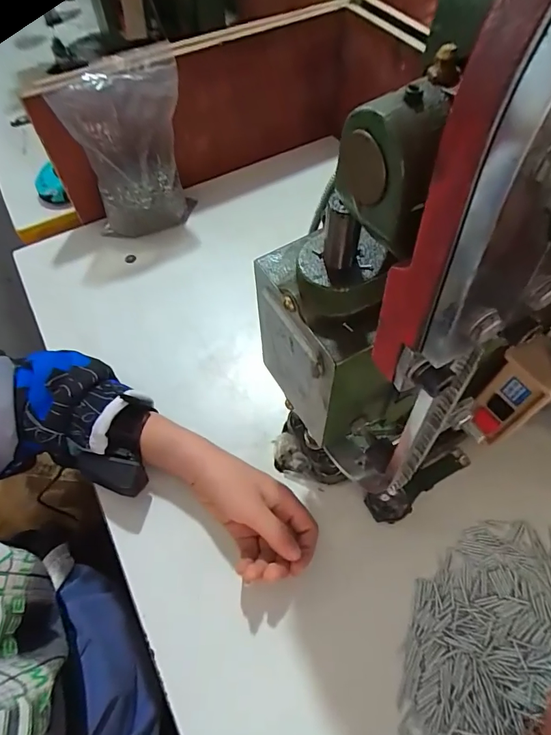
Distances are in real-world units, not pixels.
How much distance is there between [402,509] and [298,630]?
0.153m

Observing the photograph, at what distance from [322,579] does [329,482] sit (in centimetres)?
9.4

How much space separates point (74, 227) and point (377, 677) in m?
0.719

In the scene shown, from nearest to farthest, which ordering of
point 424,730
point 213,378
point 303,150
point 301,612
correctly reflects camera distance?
point 424,730
point 301,612
point 213,378
point 303,150

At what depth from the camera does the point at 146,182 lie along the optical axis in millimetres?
607

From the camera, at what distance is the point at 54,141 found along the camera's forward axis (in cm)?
56.1

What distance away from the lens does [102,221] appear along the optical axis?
26.15 inches

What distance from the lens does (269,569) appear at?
37.7 centimetres

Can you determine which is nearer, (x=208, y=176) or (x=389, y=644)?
(x=389, y=644)

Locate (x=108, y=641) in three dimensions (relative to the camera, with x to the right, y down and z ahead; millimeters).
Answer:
(-178, 292, 448)

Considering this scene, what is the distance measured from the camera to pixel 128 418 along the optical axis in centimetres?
43.2

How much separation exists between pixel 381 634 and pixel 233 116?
2.385ft

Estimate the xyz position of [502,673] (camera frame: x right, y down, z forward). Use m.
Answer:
(0.193, 0.260, 0.357)

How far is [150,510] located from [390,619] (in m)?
0.256

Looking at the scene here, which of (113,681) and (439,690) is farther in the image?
(113,681)

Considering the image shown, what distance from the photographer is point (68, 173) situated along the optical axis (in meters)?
0.606

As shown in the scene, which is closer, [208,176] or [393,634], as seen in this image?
[393,634]

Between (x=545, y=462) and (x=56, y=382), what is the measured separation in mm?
527

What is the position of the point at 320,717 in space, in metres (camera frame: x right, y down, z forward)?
(0.040, 0.306, 0.368)

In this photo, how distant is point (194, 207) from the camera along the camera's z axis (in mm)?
699

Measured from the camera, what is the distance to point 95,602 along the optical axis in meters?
0.477

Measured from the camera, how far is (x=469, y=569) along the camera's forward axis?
402mm

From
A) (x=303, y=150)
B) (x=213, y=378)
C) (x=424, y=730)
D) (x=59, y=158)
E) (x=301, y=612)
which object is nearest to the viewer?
(x=424, y=730)
